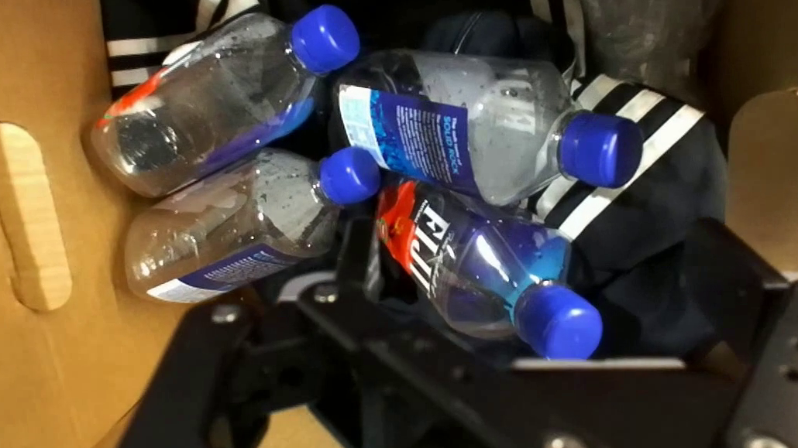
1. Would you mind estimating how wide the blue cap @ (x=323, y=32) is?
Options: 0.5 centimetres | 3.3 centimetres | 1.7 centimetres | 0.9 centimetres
3.3 centimetres
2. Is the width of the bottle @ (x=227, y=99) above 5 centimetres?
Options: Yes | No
Yes
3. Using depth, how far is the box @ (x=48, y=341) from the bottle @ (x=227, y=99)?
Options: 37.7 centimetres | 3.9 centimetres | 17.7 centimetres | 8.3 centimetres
17.7 centimetres
